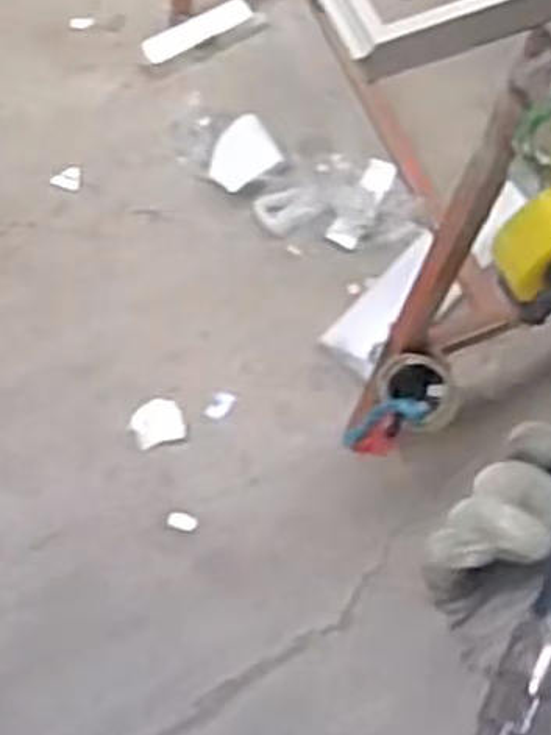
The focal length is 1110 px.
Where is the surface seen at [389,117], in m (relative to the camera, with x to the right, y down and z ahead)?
(0.162, -0.355, 1.548)

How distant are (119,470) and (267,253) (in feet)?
1.245

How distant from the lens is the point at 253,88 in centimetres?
177.3

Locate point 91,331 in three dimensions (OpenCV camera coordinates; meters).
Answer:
(-0.264, -0.055, 1.634)

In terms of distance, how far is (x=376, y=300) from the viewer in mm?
1579

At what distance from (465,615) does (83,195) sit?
4.670ft

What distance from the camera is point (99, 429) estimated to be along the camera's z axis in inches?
62.28

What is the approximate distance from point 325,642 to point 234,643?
11.3 cm

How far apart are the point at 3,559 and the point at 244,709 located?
0.373 metres

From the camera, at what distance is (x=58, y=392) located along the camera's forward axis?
5.270 ft

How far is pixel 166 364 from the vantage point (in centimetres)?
161.7

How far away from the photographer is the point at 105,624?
57.94 inches

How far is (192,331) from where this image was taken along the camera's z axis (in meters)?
1.626

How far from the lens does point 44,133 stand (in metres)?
1.816

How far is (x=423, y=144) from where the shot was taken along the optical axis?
1.548 m

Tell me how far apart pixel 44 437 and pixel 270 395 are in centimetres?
31.6

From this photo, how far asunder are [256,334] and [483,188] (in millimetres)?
632

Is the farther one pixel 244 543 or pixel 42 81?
pixel 42 81

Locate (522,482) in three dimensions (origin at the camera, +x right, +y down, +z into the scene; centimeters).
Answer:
(8.9, 4.1, 40.3)
